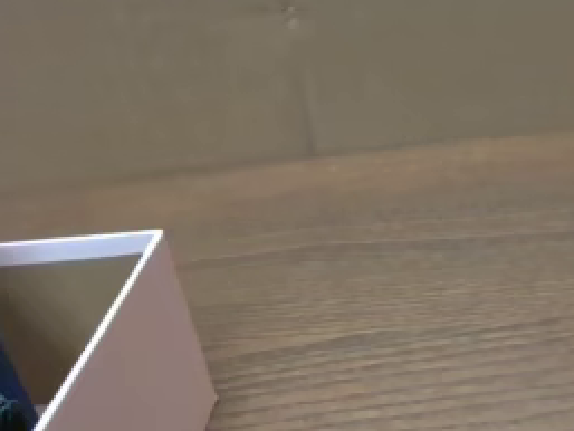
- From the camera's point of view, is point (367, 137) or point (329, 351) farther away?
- point (367, 137)
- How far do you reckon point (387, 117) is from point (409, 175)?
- 2.5 inches
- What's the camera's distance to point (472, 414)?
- 13.6 inches
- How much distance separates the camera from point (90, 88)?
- 25.4 inches
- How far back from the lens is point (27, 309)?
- 15.1 inches
